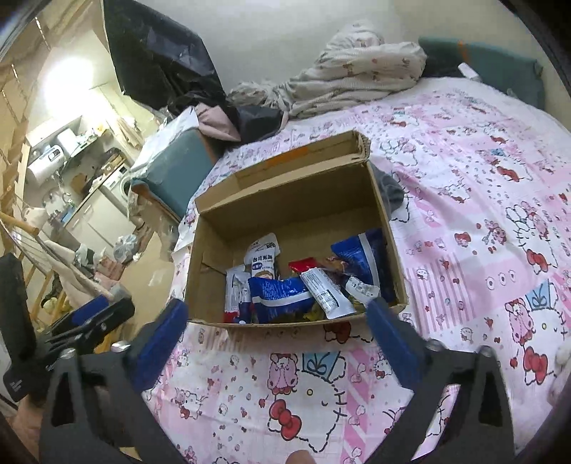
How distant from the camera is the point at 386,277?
0.25 m

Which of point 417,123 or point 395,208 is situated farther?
point 417,123

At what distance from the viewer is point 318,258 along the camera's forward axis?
0.34 metres

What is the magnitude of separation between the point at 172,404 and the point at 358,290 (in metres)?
0.36

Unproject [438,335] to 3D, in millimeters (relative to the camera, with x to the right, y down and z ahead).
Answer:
(194, 117, 192)

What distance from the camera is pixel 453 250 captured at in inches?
9.35

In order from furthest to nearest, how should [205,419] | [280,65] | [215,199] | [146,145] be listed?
[280,65], [146,145], [215,199], [205,419]

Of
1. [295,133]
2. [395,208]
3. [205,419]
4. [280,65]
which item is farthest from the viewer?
[280,65]

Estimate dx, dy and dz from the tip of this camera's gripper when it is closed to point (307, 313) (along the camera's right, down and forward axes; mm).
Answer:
(40, 66, 156)

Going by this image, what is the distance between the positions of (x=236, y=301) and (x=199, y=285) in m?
0.06

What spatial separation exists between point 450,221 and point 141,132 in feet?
11.89

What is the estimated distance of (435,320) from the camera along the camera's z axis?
0.677 ft

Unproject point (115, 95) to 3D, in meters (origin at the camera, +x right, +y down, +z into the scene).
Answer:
(-2.470, -2.174, 2.145)

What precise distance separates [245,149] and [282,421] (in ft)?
3.03

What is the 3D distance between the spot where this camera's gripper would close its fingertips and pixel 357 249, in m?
0.18

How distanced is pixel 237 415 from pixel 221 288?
21.5 cm

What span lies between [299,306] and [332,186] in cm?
16.9

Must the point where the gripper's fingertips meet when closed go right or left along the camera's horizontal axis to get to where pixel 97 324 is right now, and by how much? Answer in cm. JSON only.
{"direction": "left", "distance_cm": 13.8}

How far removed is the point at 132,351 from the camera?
63mm

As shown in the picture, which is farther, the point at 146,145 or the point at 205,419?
the point at 146,145

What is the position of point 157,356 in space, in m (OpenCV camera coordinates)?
(-0.051, 0.050, 0.074)

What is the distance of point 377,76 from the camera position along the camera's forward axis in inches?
27.40

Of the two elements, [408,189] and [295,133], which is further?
[295,133]

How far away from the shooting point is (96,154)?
217.2 centimetres

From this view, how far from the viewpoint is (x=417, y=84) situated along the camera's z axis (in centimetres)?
68.4

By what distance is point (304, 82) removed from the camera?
867 mm

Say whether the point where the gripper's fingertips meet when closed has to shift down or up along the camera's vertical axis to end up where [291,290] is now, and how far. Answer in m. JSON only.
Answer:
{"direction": "down", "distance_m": 0.035}
